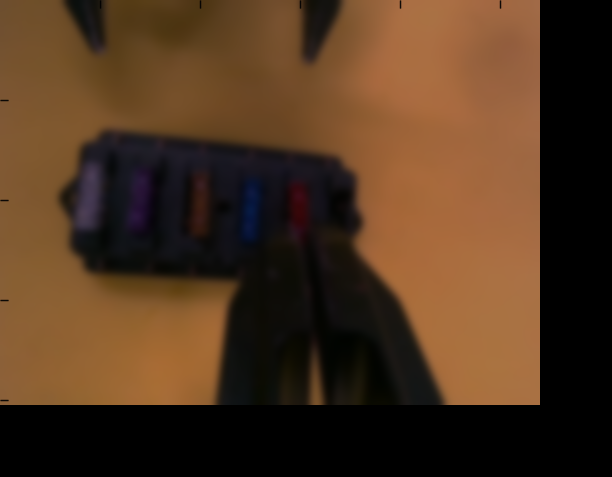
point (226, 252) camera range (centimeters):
11.0
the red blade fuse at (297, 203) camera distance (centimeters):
10.5
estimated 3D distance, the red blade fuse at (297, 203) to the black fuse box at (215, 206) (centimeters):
2.8
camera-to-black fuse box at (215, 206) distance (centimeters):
11.1
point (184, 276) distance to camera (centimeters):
11.8
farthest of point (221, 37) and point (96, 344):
point (221, 37)
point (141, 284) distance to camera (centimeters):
12.3
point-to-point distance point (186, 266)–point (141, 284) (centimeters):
2.1
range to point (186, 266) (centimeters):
11.8
